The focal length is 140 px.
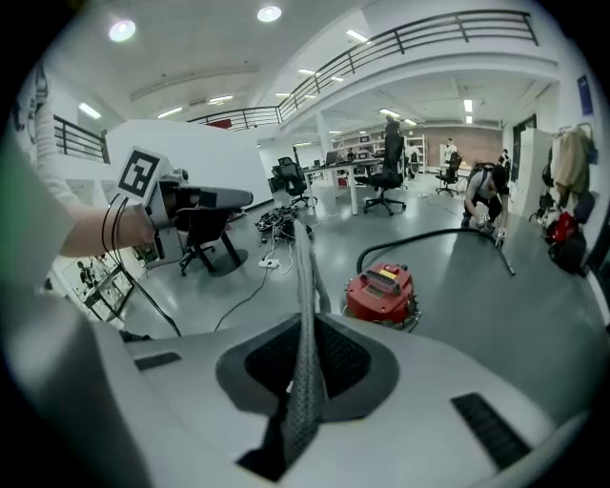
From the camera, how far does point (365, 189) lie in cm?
341.8

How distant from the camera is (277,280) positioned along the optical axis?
4.017ft

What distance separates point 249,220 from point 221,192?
321.7cm

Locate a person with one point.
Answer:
[480, 206]

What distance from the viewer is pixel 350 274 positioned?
108.9 cm

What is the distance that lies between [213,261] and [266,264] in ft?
3.181

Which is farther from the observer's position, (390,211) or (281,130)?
(281,130)

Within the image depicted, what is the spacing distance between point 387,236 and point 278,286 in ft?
3.922

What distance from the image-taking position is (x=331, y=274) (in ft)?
3.783

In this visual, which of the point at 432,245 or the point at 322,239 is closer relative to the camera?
the point at 432,245

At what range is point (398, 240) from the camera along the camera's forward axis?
49.51 inches

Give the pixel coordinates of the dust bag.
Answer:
(306, 285)

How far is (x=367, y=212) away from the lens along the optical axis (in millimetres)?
2066

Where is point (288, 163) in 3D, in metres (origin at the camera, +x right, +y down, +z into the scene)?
(-0.429, -1.514, 2.540)

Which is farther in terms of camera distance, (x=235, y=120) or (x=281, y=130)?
(x=281, y=130)

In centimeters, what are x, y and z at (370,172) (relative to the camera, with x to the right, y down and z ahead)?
(79.7, -93.7, 172.6)

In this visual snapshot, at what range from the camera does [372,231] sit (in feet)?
5.192

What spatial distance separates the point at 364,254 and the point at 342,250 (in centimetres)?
31.3

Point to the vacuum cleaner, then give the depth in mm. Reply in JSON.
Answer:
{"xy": [383, 292], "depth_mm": 427}

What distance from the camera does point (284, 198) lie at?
4.410m
